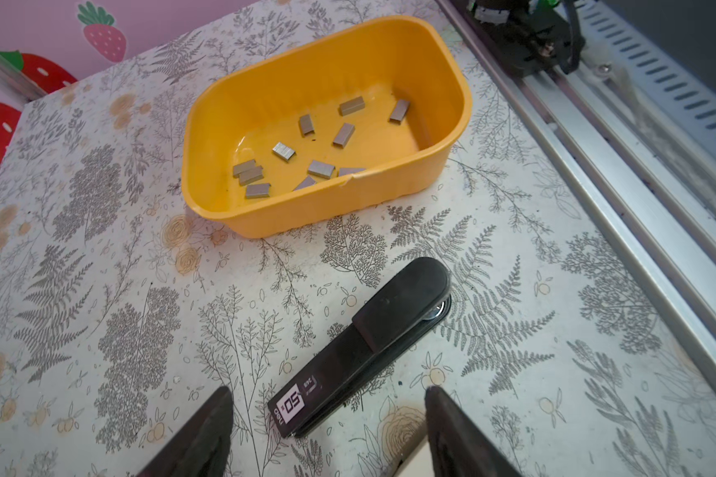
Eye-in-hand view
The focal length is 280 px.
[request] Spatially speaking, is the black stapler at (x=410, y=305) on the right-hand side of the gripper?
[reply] yep
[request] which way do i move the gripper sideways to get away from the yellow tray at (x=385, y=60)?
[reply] left
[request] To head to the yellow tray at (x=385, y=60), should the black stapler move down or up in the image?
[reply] up
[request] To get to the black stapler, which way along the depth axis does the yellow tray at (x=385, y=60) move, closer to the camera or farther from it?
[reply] closer
